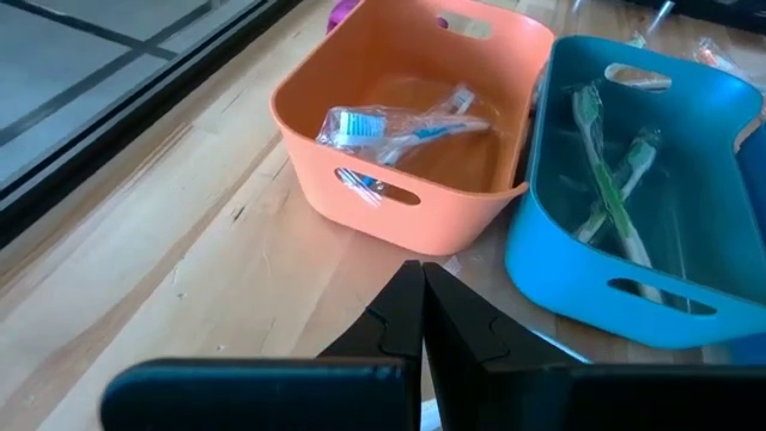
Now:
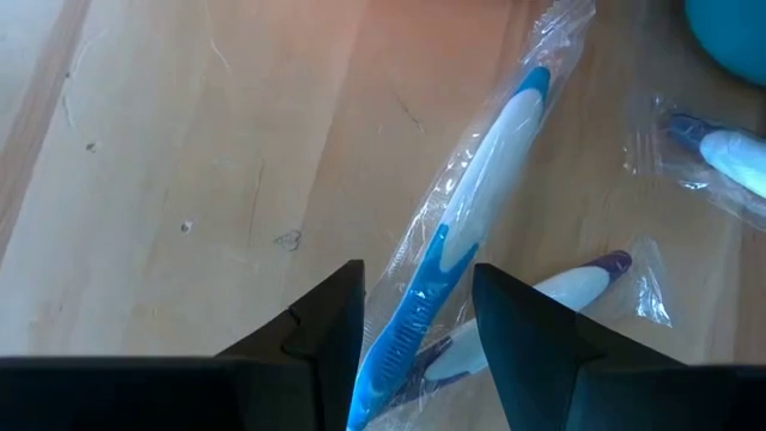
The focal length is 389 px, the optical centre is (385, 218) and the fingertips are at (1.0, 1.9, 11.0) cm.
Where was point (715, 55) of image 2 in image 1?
[523, 292]
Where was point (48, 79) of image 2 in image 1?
[171, 258]
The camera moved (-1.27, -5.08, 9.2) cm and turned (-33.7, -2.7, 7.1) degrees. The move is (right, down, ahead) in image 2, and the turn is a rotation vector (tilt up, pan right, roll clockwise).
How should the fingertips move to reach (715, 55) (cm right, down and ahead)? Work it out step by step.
Same point in image 1: (523, 292)
Lens distortion: small
With the camera's turn undone = (523, 292) rotated by (33.7, 2.7, -7.1) degrees = (550, 31)
Disparity in x = 550 - 715 = -165 px
Pixels from centre = 550 - 385 = 165 px
Depth = (focal length × move right - pixels from centre × move ahead) / disparity = (389 × (-1.27) - 165 × 9.2) / (-165) = (-494.03 - 1518) / (-165) = -2012.03 / (-165) = 12.2 cm
Right of the camera ≈ 10.5 cm
Down from the camera ≈ -5.2 cm
Offset = (right, down, depth) - fingertips = (10.5, -5.2, 12.2) - (1.0, 1.9, 11.0) = (9.5, -7.1, 1.2) cm
Would the fingertips close on that exact spot? no
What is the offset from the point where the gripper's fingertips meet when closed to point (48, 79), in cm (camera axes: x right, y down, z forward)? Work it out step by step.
Same point in image 1: (171, 258)
Lens distortion: small
With the camera's turn undone = (171, 258) rotated by (33.7, 2.7, -7.1) degrees = (167, 45)
Disparity in x = 167 - 48 = 119 px
Pixels from centre = 167 - 385 = -218 px
Depth = (focal length × move right - pixels from centre × move ahead) / disparity = (389 × (-1.27) - (-218) × 9.2) / 119 = (-494.03 - (-2005.6)) / 119 = 1511.57 / 119 = 12.7 cm
Right of the camera = (x - centre x) × depth / focal length = (48 - 385) × 12.7 / 389 = -11.0 cm
Down from the camera = (y - centre y) × depth / focal length = (79 - 218) × 12.7 / 389 = -4.5 cm
Offset = (right, down, depth) - fingertips = (-11.0, -4.5, 12.7) - (1.0, 1.9, 11.0) = (-12.0, -6.4, 1.7) cm
Would the fingertips close on that exact spot? no
